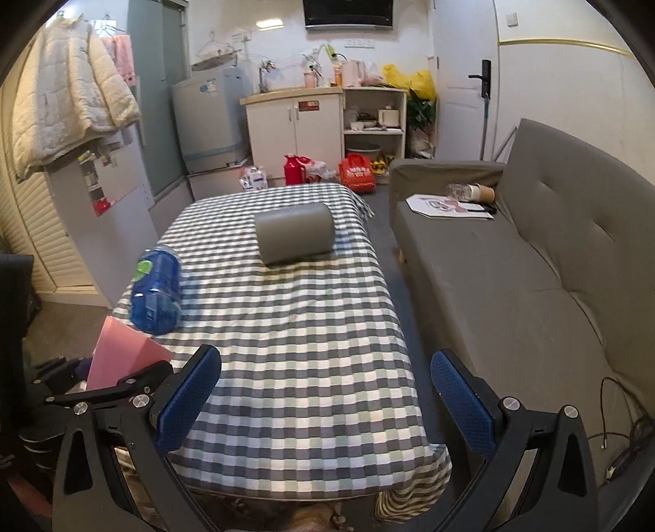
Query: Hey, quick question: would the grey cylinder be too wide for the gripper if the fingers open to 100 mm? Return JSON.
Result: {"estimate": false}
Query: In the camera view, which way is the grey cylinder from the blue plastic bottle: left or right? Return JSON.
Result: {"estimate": "right"}
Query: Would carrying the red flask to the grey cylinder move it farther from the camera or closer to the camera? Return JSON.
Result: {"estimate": "closer"}
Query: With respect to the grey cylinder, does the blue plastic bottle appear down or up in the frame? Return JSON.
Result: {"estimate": "down"}
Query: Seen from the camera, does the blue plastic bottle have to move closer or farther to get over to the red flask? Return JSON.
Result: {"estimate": "farther"}
